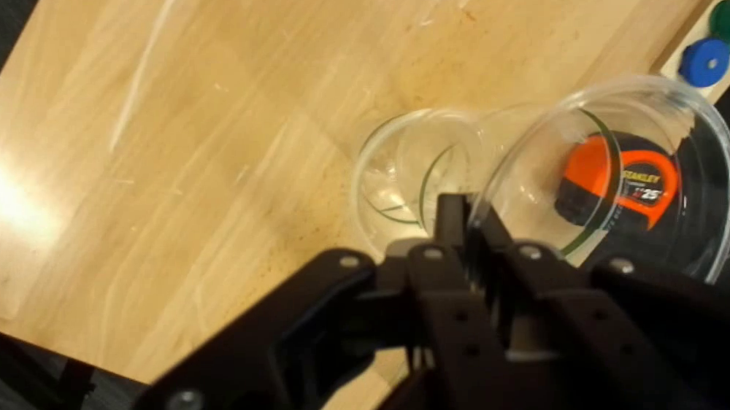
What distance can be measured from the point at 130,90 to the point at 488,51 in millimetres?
236

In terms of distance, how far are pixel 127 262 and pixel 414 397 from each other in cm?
33.3

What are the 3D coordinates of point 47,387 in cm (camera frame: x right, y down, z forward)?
(-49.1, 28.4, 83.8)

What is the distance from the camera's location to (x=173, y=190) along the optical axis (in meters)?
0.36

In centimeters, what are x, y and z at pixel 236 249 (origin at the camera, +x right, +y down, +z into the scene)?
(-9.1, 3.2, 38.0)

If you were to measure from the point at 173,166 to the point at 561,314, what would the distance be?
309 mm

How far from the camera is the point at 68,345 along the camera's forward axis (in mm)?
382

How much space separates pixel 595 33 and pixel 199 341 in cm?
36.4

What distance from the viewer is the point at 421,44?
361mm

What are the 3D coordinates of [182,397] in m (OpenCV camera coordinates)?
(-0.028, 0.030, 0.083)

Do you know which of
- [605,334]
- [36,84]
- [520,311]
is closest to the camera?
[605,334]

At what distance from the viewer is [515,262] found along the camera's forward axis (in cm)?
12.3

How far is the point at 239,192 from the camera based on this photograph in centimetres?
36.8

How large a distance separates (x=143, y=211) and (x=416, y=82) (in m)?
0.20

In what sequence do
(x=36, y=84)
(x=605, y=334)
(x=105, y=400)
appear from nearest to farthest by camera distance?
(x=605, y=334), (x=36, y=84), (x=105, y=400)

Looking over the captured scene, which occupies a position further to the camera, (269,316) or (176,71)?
(176,71)

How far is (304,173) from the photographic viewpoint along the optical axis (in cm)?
37.2

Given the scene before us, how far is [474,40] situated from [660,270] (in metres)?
0.28

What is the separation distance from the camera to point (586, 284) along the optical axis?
115 millimetres

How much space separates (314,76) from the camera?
0.35 m

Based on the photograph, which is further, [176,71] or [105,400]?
[105,400]

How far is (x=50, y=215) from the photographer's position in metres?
0.35
